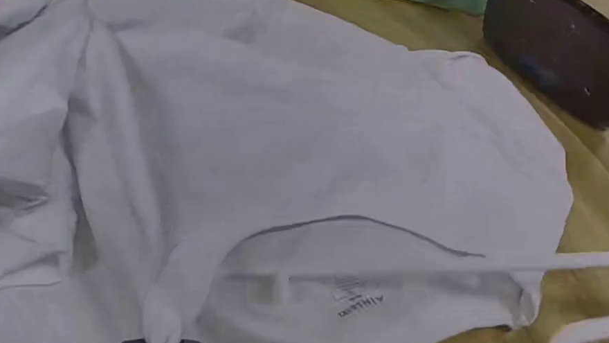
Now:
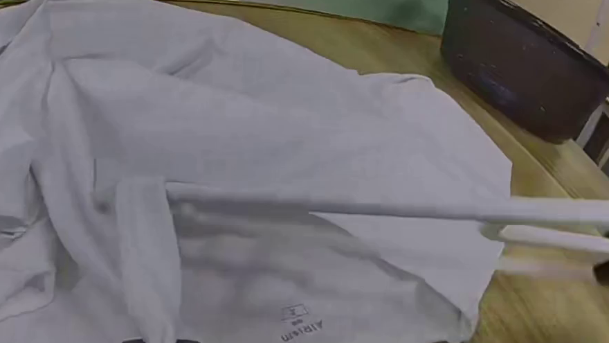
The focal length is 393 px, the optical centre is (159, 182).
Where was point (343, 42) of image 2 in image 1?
[384, 22]
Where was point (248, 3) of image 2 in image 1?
out of view
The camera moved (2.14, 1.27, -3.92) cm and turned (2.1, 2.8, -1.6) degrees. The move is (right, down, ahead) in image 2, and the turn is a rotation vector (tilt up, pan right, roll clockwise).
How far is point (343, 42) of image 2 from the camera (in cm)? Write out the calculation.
In image 1: (384, 22)
Lens distortion: too large to triangulate
Estimated depth ≈ 52.7 cm
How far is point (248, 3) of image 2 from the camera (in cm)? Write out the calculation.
In image 1: out of view, so can't triangulate
Estimated depth ≈ 58.5 cm
